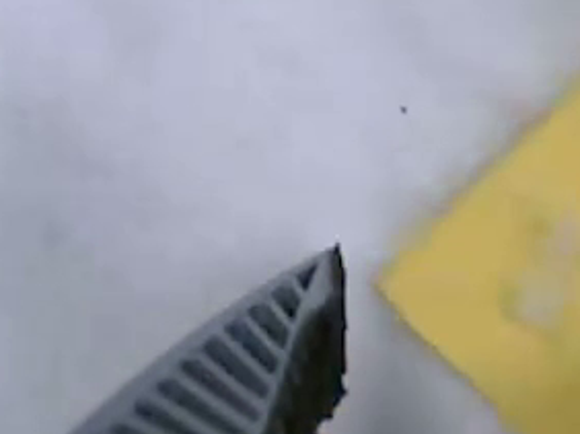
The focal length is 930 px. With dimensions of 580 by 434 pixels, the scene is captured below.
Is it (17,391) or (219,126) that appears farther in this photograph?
(17,391)

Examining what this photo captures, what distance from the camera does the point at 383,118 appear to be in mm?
130

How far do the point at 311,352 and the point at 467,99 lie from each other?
0.136 feet

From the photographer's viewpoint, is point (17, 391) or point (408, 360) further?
point (17, 391)

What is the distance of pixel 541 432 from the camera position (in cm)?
13.4

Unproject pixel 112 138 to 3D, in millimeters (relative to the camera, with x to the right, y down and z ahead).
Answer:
(-27, -12, 144)

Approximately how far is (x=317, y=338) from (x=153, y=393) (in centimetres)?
2.1

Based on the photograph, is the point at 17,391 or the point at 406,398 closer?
the point at 406,398

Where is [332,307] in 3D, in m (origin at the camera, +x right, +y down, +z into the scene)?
(0.005, 0.011, 0.118)

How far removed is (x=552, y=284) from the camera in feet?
0.413

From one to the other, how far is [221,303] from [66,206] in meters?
0.028

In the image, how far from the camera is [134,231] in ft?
0.486

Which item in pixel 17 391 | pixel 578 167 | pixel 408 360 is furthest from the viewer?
pixel 17 391

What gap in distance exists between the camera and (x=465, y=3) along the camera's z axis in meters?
0.121

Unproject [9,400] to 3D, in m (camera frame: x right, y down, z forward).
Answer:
(-0.046, 0.030, 0.166)

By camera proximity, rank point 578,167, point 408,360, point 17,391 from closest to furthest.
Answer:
point 578,167 → point 408,360 → point 17,391

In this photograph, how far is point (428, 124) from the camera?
0.421ft

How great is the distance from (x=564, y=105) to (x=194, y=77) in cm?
5.3

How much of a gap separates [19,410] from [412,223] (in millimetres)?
76

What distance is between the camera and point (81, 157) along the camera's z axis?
0.481 ft

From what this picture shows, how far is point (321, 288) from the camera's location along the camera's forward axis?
0.118 m

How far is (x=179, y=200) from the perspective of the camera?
0.472ft
